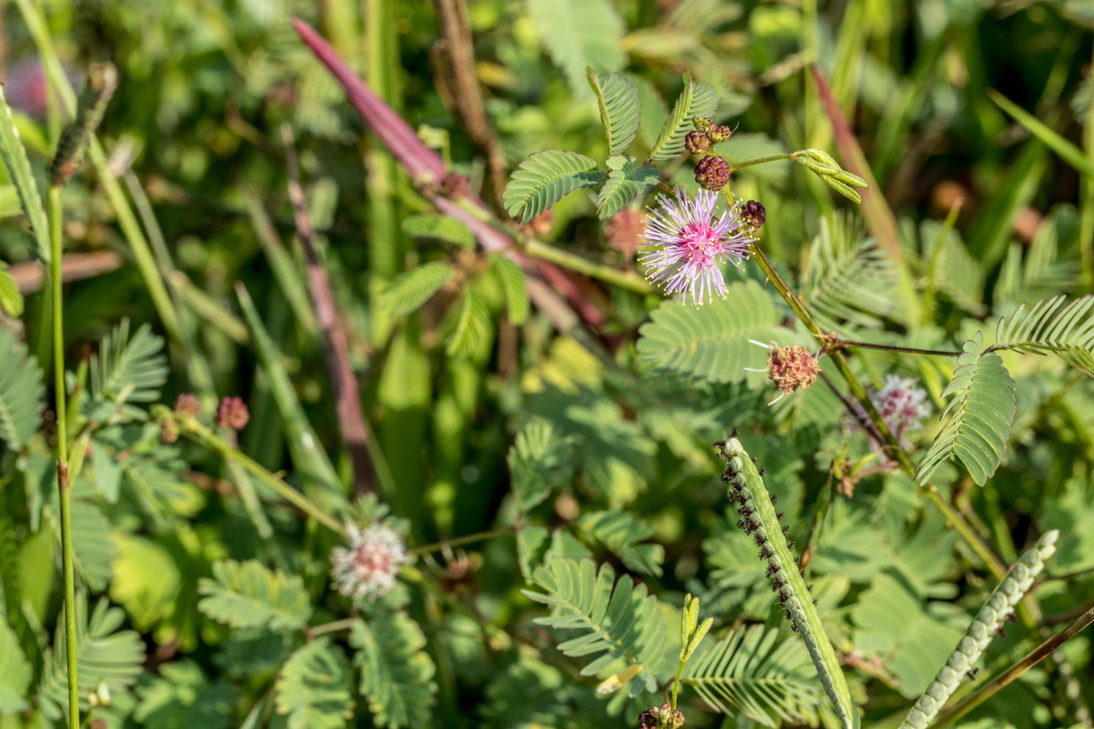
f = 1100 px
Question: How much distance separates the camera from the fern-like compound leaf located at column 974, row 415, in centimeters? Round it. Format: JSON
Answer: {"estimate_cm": 16}

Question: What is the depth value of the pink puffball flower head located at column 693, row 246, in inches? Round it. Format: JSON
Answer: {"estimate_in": 7}

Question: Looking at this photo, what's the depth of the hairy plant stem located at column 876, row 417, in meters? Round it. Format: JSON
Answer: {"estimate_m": 0.18}

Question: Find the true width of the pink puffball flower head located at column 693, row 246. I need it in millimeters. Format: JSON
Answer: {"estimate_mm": 17}

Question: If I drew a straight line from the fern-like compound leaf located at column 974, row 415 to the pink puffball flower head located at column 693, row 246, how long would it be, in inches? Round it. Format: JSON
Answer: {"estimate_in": 2}

